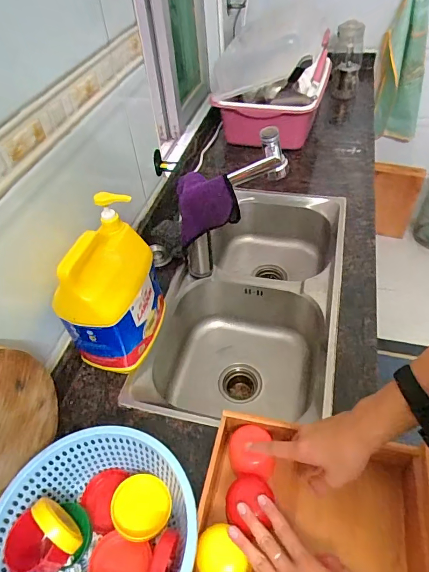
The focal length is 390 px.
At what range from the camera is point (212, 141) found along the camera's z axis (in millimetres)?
1527

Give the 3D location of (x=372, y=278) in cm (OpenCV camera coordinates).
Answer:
(37.4, -1.7, 92.5)

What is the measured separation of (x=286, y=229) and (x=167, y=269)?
0.451 meters

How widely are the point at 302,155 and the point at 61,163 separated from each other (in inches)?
34.54

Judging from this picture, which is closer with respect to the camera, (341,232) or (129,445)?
(129,445)

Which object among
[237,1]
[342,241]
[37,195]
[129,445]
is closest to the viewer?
[129,445]

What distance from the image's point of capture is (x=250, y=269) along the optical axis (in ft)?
4.209

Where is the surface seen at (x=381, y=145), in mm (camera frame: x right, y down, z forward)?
(933, -784, 2183)

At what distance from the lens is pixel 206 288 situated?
0.991 m

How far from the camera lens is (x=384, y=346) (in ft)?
5.877

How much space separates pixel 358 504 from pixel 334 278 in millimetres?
495

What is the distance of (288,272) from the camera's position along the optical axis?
125.4cm

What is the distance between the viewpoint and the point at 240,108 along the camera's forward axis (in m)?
1.336

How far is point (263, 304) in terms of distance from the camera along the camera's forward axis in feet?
3.333

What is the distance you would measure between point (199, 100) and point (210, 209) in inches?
47.47

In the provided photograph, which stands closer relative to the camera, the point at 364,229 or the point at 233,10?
the point at 364,229

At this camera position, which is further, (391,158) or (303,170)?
(391,158)

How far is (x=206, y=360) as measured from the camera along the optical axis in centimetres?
106.7

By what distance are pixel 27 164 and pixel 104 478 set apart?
528 mm

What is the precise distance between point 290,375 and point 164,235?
0.504m

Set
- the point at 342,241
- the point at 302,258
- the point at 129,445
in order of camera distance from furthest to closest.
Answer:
1. the point at 302,258
2. the point at 342,241
3. the point at 129,445

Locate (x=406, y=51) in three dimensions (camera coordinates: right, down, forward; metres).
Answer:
(0.933, -1.139, 1.907)

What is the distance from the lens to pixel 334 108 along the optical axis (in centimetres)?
178.7
